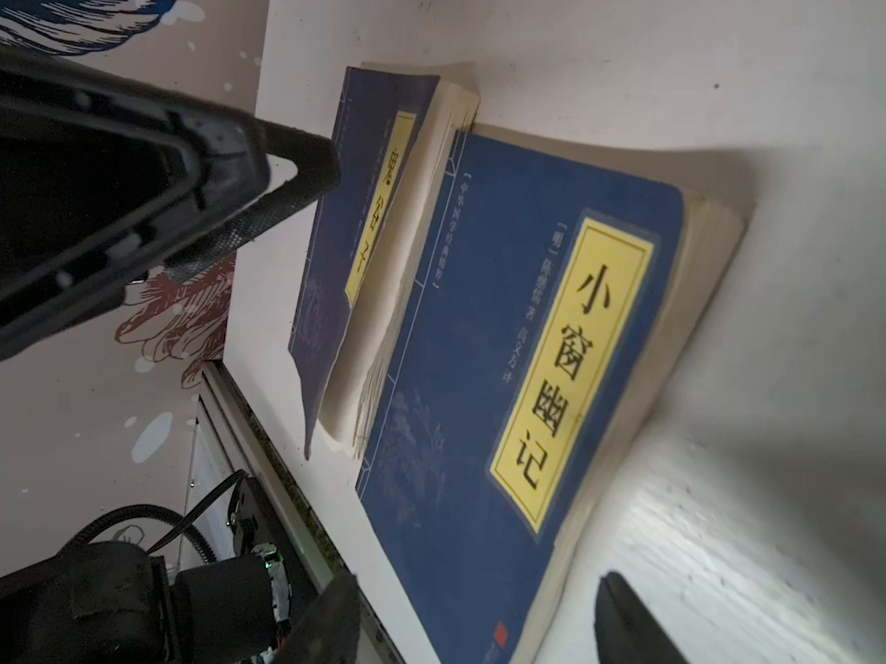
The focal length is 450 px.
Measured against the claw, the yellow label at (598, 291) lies right.
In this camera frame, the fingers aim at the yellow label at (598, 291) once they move up.
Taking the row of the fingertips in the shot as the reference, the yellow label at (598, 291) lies above it.
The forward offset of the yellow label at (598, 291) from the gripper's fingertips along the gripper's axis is 6.4cm.
